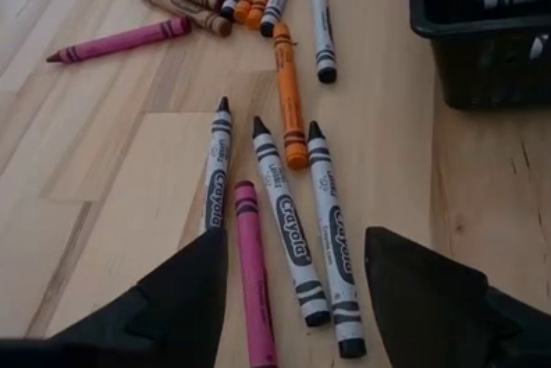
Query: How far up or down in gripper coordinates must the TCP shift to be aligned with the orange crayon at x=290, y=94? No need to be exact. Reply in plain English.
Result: For the arm to point straight at the orange crayon at x=290, y=94, its up/down shift in the gripper's frame is 2 centimeters up.
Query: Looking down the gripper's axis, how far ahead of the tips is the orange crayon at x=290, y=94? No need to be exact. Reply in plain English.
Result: Along the gripper's pointing direction, the orange crayon at x=290, y=94 lies ahead of the fingertips by 10 centimeters.
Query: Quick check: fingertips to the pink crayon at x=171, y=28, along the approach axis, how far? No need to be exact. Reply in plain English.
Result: Projected onto the approach axis, the distance from the fingertips to the pink crayon at x=171, y=28 comes to 16 centimeters.
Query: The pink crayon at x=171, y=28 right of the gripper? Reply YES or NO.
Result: NO
